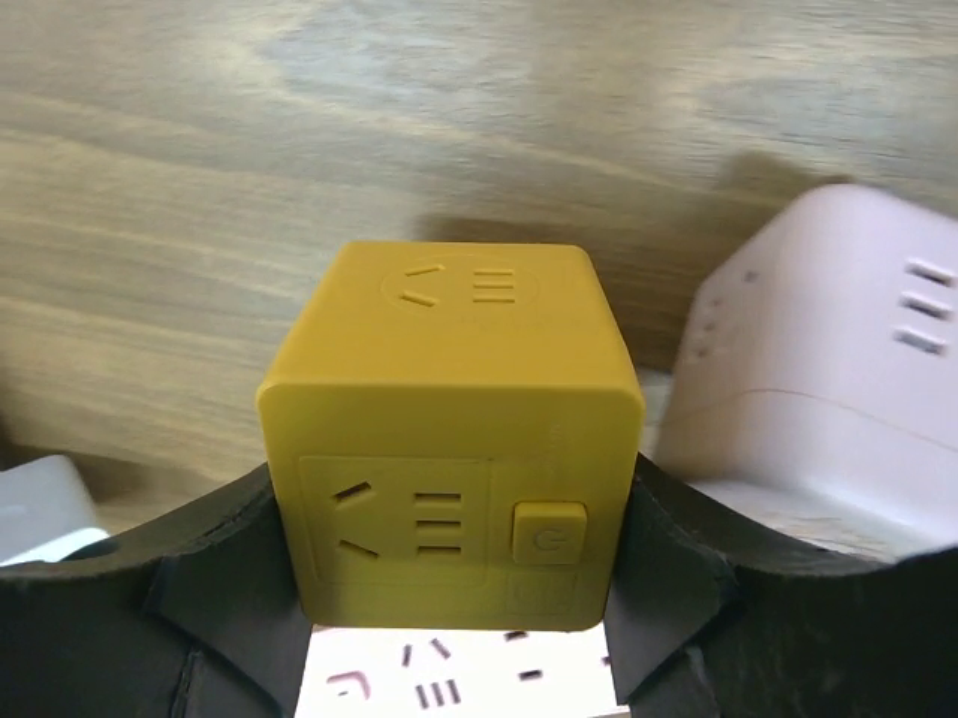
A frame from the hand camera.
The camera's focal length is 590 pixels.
[request] Suppose the pale pink adapter is rotated so it points at the yellow cube socket. Does it then point left or right in the camera's view? Return JSON.
[reply] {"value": "left"}
[request] From the camera's view, which side of the gripper, right or left, is the same side the pale pink adapter is on? Return JSON.
[reply] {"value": "right"}
